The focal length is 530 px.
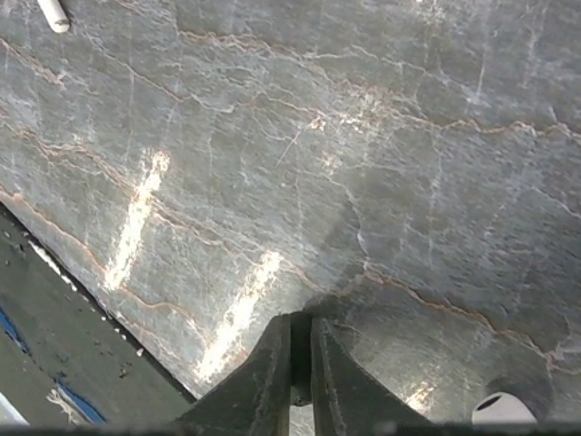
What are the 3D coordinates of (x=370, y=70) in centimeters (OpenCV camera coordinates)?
(1.9, -3.5, 12.8)

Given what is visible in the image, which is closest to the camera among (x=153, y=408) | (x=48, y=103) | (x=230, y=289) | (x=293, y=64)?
(x=293, y=64)

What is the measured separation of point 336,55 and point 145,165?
3.14 inches

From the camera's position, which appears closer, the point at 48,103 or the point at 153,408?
the point at 48,103

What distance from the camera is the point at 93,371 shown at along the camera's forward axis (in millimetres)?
234

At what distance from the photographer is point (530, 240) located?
11.9 cm

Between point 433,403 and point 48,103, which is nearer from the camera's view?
point 433,403

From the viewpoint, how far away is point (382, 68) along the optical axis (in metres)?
0.127

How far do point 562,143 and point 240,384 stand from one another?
0.083m

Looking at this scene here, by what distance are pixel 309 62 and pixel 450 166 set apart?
44mm

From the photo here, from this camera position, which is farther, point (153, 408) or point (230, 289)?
point (153, 408)

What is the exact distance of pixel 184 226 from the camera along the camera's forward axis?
7.01 inches

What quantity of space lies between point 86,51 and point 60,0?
0.058ft

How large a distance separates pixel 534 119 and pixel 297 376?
0.306ft

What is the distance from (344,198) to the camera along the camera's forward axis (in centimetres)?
14.2

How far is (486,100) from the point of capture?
0.116 meters

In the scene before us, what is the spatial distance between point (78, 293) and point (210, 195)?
0.309ft

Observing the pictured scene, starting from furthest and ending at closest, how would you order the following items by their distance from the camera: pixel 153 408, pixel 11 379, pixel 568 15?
pixel 11 379 → pixel 153 408 → pixel 568 15

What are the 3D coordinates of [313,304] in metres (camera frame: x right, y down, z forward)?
(0.007, 0.026, 0.158)

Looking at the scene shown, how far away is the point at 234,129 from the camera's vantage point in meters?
0.155

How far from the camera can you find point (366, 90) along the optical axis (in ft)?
0.427

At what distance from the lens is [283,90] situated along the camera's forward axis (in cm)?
14.3

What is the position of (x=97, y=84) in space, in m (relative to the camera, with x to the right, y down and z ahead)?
(-0.064, -0.044, 0.180)
